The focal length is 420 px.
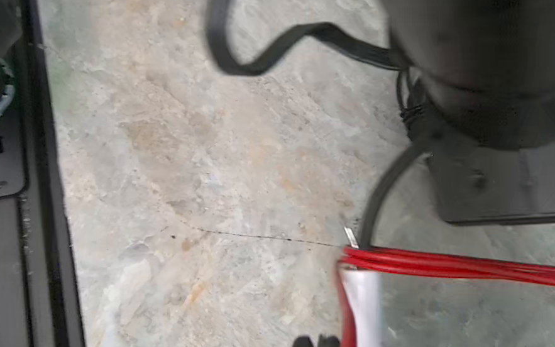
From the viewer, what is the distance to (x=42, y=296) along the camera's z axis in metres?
0.400

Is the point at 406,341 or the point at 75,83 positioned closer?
the point at 75,83

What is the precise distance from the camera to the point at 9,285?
396 millimetres

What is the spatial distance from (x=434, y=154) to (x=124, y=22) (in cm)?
42.6

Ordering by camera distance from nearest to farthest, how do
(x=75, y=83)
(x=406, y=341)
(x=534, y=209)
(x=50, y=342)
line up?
(x=534, y=209), (x=50, y=342), (x=75, y=83), (x=406, y=341)

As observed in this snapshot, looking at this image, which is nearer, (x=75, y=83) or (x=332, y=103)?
(x=75, y=83)

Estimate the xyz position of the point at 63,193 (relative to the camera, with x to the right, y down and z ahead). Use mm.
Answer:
(-199, 14, 424)

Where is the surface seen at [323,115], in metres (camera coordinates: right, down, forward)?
(0.060, -0.069, 0.522)

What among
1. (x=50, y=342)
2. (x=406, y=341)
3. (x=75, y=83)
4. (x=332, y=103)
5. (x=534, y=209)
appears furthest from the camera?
(x=332, y=103)

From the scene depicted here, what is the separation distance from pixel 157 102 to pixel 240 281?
0.649 feet

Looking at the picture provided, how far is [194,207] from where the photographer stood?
453 millimetres

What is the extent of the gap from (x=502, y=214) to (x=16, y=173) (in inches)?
16.08

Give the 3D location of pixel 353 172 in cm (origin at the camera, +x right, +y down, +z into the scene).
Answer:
(9.5, -0.4, 51.4)

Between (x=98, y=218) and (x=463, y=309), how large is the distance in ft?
1.358

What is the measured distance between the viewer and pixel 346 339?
0.178 m

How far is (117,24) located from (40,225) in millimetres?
212

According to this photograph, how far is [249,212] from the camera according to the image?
468mm

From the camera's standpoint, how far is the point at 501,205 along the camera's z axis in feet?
0.469

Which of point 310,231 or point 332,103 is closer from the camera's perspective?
point 310,231

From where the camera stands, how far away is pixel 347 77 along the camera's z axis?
54.6 cm

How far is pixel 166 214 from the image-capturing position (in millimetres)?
444

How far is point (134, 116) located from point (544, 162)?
403 millimetres

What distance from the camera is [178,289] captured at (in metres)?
0.431
